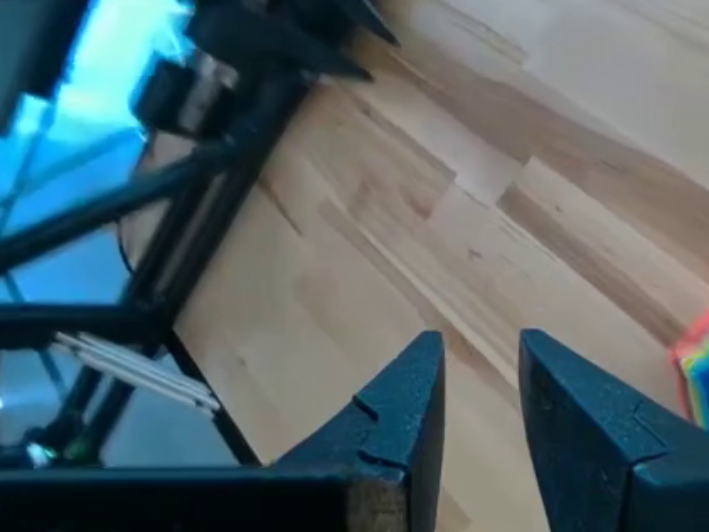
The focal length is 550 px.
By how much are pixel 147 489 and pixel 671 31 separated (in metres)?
0.382

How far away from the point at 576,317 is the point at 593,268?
0.111 feet

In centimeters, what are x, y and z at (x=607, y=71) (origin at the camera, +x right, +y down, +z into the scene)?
(16.6, -12.8, 33.7)

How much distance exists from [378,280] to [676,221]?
22.6 cm

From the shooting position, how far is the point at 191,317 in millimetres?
593

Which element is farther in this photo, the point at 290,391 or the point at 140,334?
the point at 140,334

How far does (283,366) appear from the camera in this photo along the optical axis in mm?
504

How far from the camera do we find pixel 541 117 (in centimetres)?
36.4

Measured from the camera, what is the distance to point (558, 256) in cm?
35.0

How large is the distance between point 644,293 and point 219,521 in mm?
335

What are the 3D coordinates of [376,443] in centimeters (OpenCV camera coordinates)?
(0.3, 2.0, 6.3)

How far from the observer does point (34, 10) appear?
0.718 metres

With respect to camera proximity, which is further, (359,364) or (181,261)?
(181,261)

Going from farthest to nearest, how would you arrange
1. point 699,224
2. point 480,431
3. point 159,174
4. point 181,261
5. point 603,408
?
point 181,261
point 159,174
point 480,431
point 699,224
point 603,408

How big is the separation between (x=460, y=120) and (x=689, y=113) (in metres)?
0.160

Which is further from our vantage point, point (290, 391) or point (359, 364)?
point (290, 391)

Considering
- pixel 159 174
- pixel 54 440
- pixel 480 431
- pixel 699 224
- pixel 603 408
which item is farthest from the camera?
pixel 54 440

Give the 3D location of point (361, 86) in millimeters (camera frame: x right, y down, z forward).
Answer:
(7, -154, 470)

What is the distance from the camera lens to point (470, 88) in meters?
0.401

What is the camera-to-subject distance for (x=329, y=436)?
0.214ft

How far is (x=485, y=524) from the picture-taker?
371 mm

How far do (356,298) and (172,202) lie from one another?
0.245m

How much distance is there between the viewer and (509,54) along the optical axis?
0.382 metres
